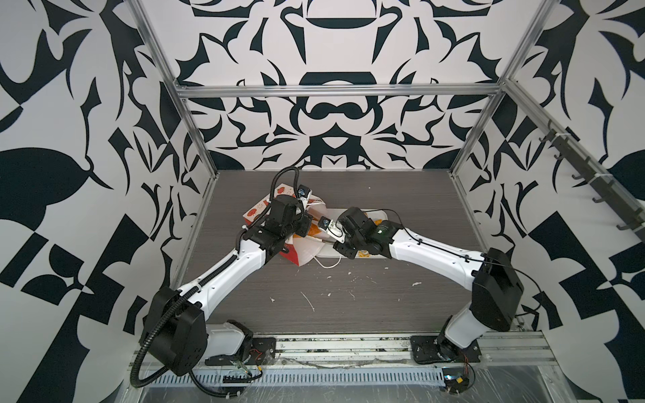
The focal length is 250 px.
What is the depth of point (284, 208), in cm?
61.3
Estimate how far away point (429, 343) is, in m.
0.76
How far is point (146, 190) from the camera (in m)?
0.82
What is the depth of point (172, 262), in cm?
95.2
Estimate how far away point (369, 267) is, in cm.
92.5
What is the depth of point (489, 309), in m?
0.45
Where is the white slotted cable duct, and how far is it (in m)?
(329, 375), 0.715 m
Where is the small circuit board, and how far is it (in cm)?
(456, 380), 71.1 cm
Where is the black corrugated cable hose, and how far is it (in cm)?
(134, 369), 35.4 cm
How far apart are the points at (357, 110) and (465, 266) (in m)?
0.76
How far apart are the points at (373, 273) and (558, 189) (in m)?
0.60
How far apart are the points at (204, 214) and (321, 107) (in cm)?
67.8
